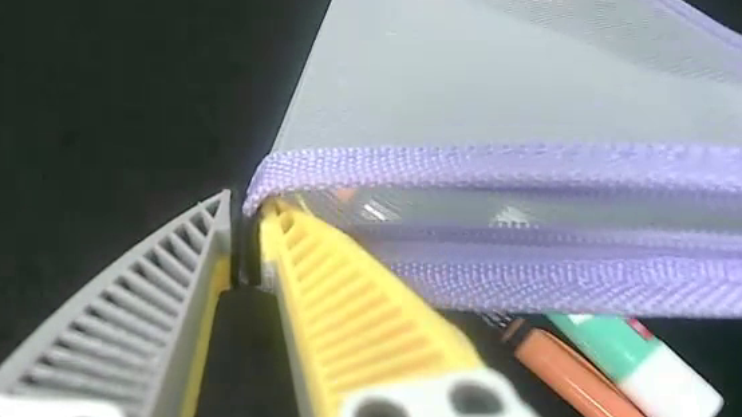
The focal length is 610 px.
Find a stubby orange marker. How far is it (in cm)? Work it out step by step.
Pixel: (569, 388)
Edges: (554, 389), (581, 357)
Apparent span = sqrt((581 - 554)^2 + (389 - 357)^2) = 42 px
Actual span ≈ 1.3 cm
Distance from the camera = focal length * actual span / apparent span = 610 * 1.3 / 42 = 18.9 cm
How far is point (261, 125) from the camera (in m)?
0.264
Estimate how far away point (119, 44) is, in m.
0.297
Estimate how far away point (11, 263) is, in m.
0.235
